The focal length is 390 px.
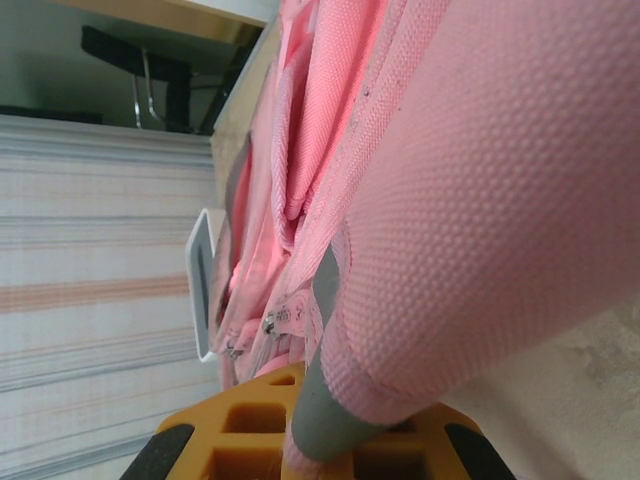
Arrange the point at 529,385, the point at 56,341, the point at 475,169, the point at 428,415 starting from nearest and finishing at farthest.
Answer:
the point at 475,169 → the point at 428,415 → the point at 529,385 → the point at 56,341

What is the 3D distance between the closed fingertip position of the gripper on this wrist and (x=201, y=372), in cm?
55.8

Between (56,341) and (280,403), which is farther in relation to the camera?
(56,341)

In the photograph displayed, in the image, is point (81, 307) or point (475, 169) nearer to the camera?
point (475, 169)

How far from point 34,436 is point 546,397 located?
0.574 m

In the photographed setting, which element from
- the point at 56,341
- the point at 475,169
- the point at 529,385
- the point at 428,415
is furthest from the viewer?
the point at 56,341

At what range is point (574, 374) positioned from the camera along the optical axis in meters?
0.191

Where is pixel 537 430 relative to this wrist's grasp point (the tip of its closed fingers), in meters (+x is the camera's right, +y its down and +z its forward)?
(0.115, 0.067, 0.114)

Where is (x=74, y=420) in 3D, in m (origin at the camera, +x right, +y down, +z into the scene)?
(-0.323, 0.237, 0.504)

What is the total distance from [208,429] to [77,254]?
59.4 centimetres

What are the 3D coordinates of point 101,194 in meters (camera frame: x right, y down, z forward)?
(-0.337, -0.068, 0.592)

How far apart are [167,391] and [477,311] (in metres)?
0.609

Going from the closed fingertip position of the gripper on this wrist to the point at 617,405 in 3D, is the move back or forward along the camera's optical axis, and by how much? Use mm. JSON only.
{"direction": "forward", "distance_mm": 82}

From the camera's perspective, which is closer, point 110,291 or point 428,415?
point 428,415

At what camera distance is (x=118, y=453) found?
0.517 m

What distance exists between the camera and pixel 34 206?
54.5 centimetres

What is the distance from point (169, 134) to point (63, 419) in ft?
1.482

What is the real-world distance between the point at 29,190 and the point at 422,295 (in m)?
0.661

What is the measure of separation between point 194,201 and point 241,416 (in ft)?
2.064

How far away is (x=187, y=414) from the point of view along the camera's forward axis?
6.7 centimetres

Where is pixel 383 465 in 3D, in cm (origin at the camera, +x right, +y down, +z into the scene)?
(1.0, 3.6, 6.1)

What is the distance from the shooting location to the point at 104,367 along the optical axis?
535 mm

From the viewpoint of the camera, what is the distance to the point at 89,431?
50.8cm

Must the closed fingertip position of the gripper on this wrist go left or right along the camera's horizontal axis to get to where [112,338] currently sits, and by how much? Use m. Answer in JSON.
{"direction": "left", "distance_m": 0.298}

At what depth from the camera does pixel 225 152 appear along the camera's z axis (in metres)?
0.640

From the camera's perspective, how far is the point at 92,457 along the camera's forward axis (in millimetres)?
503

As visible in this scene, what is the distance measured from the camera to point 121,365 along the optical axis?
0.545 m
